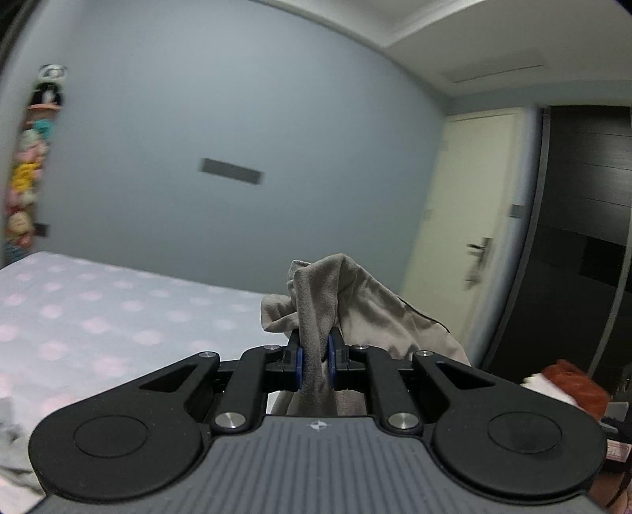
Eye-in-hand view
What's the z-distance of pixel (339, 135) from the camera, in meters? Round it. 1.9
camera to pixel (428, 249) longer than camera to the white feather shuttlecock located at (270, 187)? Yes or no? no white feather shuttlecock in view
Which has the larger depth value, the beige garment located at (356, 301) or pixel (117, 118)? pixel (117, 118)
